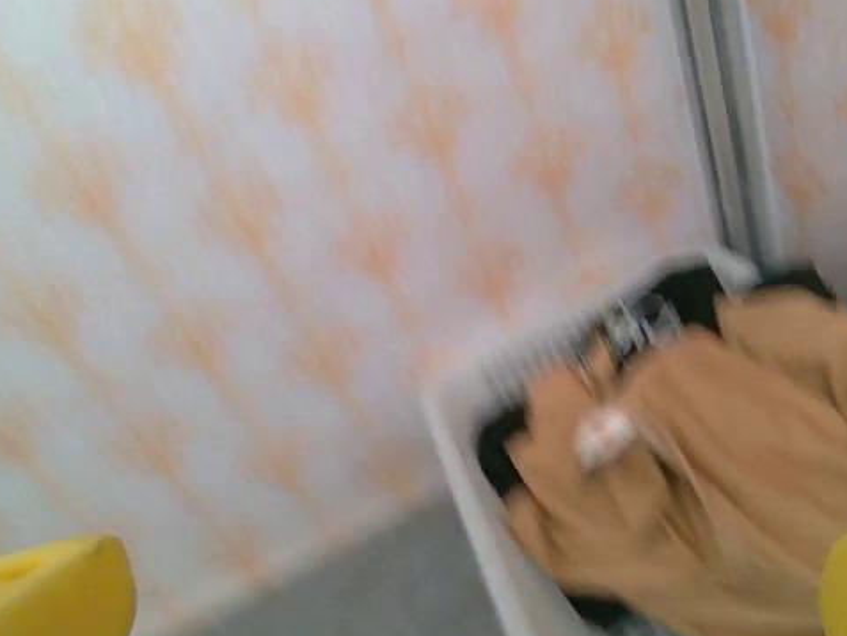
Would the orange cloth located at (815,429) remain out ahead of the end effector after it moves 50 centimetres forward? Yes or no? no
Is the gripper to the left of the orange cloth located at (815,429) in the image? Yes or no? yes
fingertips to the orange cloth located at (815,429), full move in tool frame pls 18.1 centimetres to the right, 14.7 centimetres down, 23.3 centimetres forward
